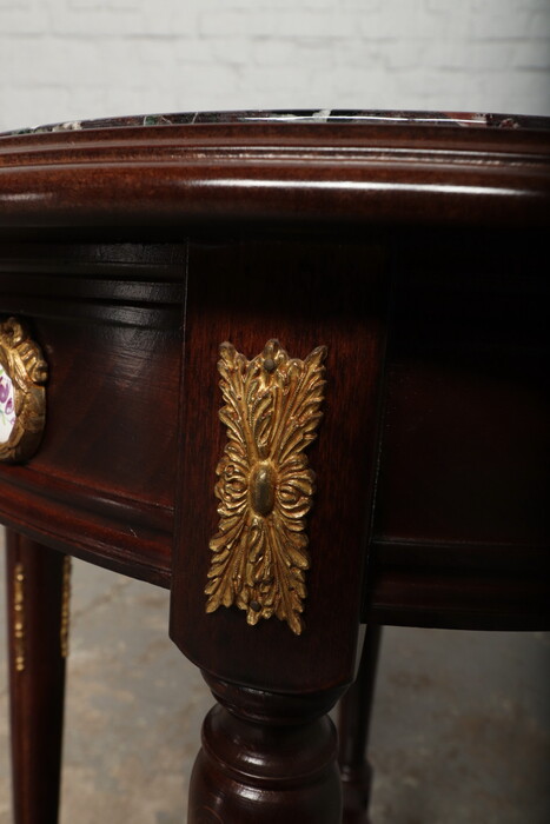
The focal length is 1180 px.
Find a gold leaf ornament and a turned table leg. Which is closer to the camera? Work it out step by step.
Gold leaf ornament: pixel (266, 482), depth ≈ 37.1 cm
Turned table leg: pixel (266, 759), depth ≈ 41.3 cm
Depths: 37.1 < 41.3
Answer: gold leaf ornament
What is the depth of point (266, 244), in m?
0.36
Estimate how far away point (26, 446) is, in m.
0.46
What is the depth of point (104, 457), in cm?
42.8
